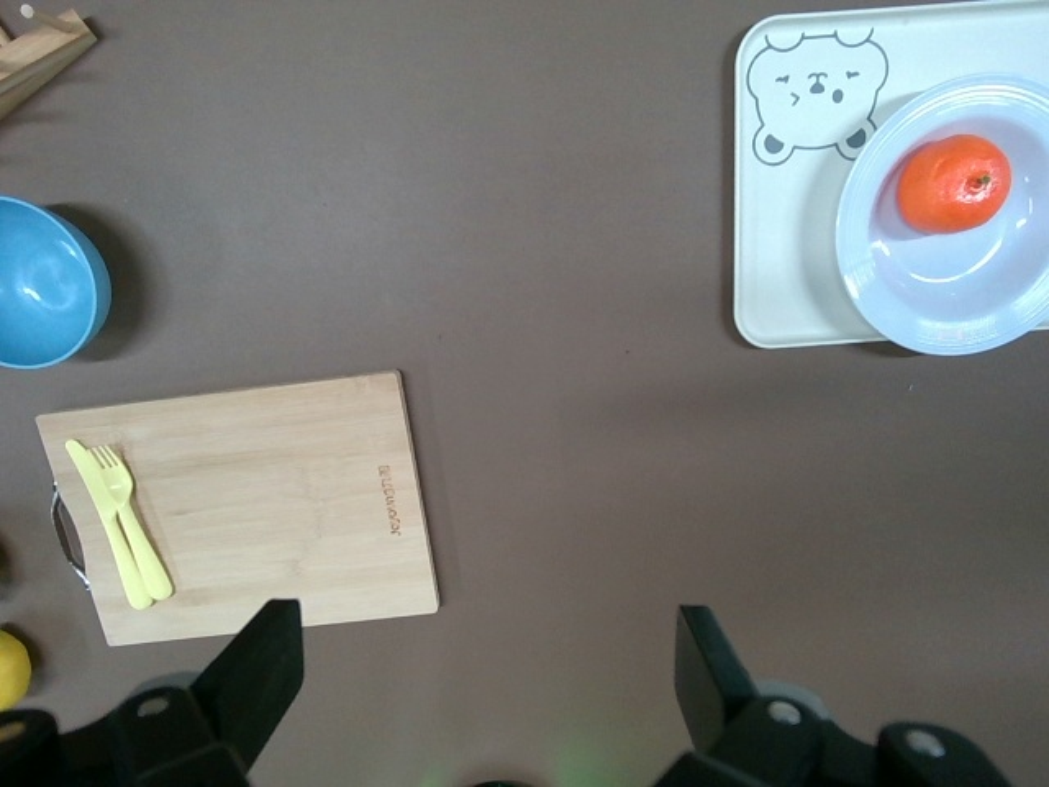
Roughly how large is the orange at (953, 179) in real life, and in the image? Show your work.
True size ≈ 7.4 cm
Edges: (953, 136), (953, 232)
Size in the image = 232 − 136 = 96 px
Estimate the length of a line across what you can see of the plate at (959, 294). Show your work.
True size ≈ 22.2 cm
Edges: (942, 84), (942, 353)
Size in the image = 353 − 84 = 269 px
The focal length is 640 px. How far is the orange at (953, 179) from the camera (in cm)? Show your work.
Distance from the camera = focal length × true size ÷ size in the image = 640 × 7.4 ÷ 96 = 49.3 cm
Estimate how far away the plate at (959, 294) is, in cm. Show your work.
Distance from the camera = focal length × true size ÷ size in the image = 640 × 22.2 ÷ 269 = 52.8 cm
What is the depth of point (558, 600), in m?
0.626
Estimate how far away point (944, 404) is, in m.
0.583
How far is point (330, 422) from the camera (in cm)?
56.6
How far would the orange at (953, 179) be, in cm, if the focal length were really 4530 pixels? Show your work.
Distance from the camera = focal length × true size ÷ size in the image = 4530 × 7.4 ÷ 96 = 349.2 cm
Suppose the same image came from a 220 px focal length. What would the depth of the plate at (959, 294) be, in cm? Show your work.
Distance from the camera = focal length × true size ÷ size in the image = 220 × 22.2 ÷ 269 = 18.2 cm
